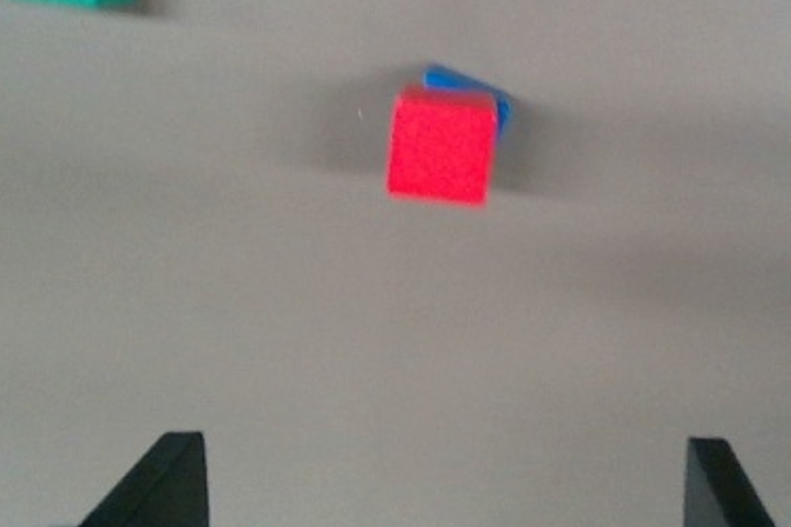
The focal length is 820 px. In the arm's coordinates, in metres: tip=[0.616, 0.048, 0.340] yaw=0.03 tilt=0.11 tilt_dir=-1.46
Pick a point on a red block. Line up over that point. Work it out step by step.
Red block: at (441, 152)
Going straight down, the gripper lands at: (478, 164)
Error right in the picture ~ -0.018 m
Error up in the picture ~ 0.006 m
Picture right, in the arm's axes = (cos(yaw), sin(yaw)) = (cos(0.03), sin(0.03)) = (1.000, 0.030)
Picture up, in the arm's axes = (-sin(yaw), cos(yaw)) = (-0.030, 1.000)
Move = error right * picture right + error up * picture up = -0.018 * (1.000, 0.030) + 0.006 * (-0.030, 1.000) = (-0.018, 0.005) m
New position = tip + move = (0.616, 0.048) + (-0.018, 0.005) = (0.598, 0.053) m
Distance to move = sqrt((-0.018)**2 + 0.005**2) = 0.019 m
Lined up before moving (within 0.02 m)? 0.019 < 0.02, so yes
